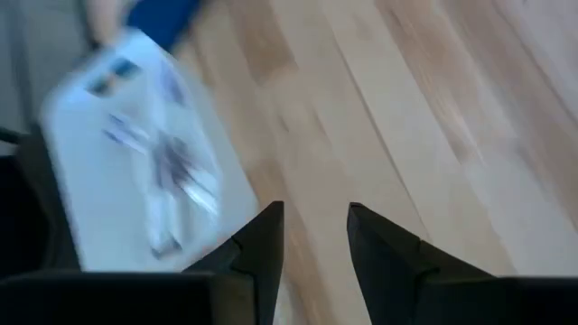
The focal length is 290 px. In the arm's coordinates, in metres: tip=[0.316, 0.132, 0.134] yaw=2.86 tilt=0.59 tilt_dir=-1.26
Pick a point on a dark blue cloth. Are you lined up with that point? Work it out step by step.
Dark blue cloth: at (159, 17)
Going straight down, the gripper lands at: (363, 205)
Gap right in the image ≈ -0.219 m
Gap up in the image ≈ 0.208 m
Image right, in the arm's axes = (cos(yaw), sin(yaw)) = (cos(2.86), sin(2.86)) = (-0.961, 0.278)
Image up, in the arm's axes = (-sin(yaw), cos(yaw)) = (-0.278, -0.961)
Move = gap right × image right + gap up × image up = -0.219 × (-0.961, 0.278) + 0.208 × (-0.278, -0.961) = (0.153, -0.261) m
Goal = tip + move = (0.316, 0.132) + (0.153, -0.261) = (0.469, -0.129) m
Distance to move = √(0.153² + (-0.261)²) = 0.303 m
Lined up (within 0.02 m)? 0.303 ≥ 0.02, so no
